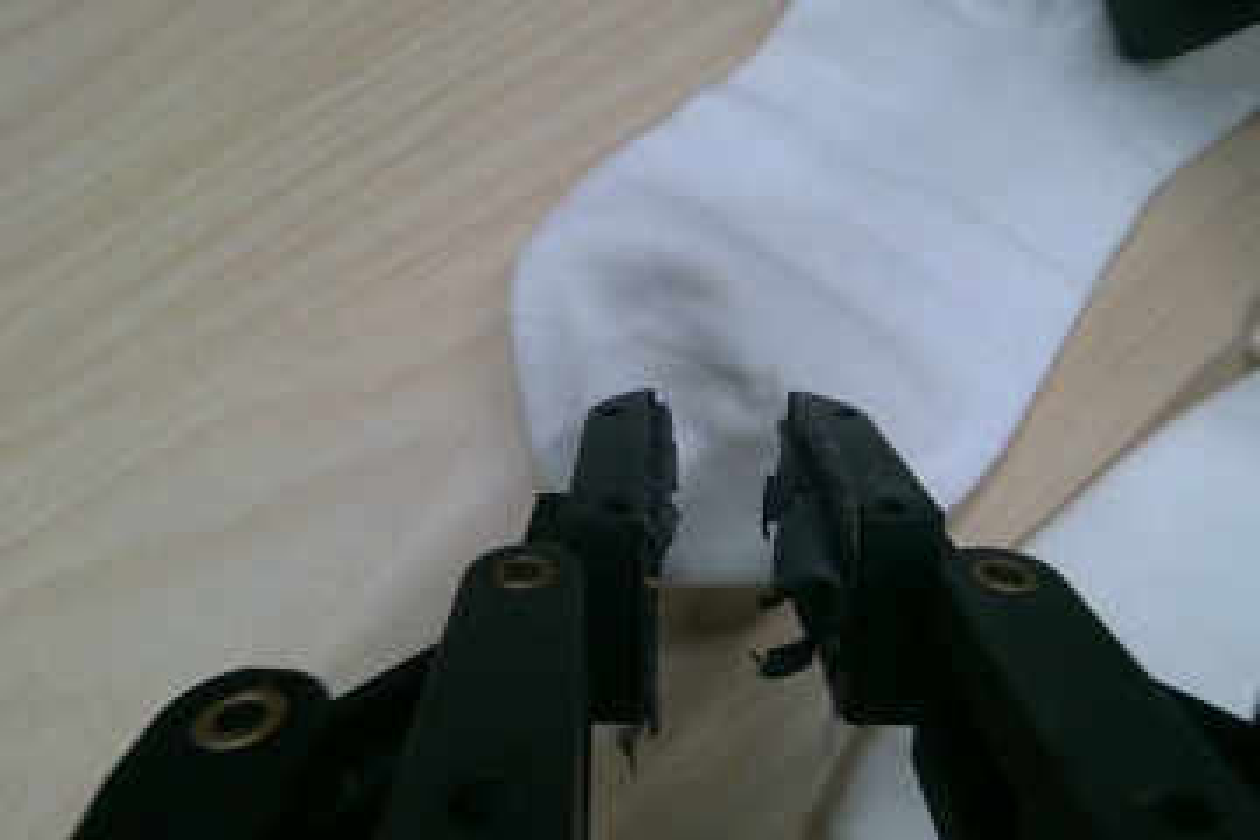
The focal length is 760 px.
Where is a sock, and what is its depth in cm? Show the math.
Location: (841, 239)
Edge pixels: (716, 88), (1057, 346)
Size in the image = √((1057 − 716)² + (346 − 88)²) = 428 px
Physical size ≈ 8.3 cm
Distance from the camera = focal length × physical size ÷ size in the image = 760 × 8.3 ÷ 428 = 14.7 cm
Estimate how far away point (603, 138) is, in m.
0.151
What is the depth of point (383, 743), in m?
0.065
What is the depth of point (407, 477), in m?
0.121
